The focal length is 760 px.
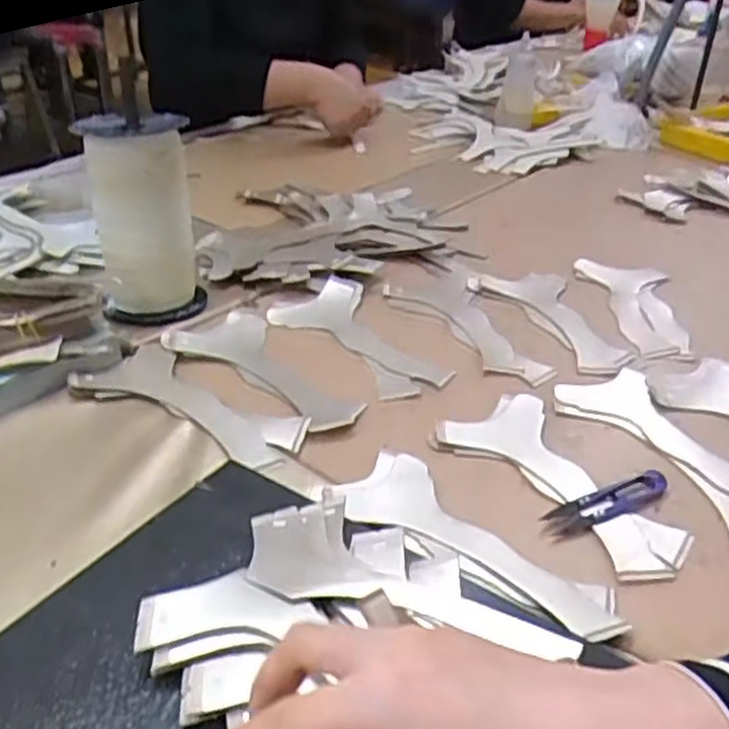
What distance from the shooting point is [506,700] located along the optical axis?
0.243 metres

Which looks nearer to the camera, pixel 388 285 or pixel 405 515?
pixel 405 515

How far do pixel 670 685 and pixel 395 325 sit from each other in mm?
487

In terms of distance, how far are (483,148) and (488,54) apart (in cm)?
72.1

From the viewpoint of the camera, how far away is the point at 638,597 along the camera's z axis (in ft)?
1.446

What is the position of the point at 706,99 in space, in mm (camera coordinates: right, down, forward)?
(580, -449, 1298)

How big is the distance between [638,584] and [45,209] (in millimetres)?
849

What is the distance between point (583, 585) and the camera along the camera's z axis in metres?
0.449

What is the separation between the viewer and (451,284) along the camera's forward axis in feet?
2.566

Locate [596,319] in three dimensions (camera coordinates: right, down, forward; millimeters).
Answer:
(220, -43, 722)

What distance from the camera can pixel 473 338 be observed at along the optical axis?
69.4cm

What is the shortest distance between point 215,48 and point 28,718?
3.600 ft

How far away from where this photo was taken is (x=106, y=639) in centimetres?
38.2

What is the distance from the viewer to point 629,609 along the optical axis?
43.3 centimetres

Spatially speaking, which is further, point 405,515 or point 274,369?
point 274,369

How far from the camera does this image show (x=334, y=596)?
382mm

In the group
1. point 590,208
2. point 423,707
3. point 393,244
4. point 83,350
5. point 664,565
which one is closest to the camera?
point 423,707

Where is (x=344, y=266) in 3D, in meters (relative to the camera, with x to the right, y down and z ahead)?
(-0.020, -0.098, 0.763)

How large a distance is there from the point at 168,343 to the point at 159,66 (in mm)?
850

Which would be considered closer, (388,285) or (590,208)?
(388,285)

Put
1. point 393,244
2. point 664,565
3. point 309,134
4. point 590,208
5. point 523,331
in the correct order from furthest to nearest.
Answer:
point 309,134 > point 590,208 > point 393,244 > point 523,331 > point 664,565

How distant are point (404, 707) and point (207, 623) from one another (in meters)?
0.154

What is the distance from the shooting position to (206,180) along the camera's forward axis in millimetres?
1040
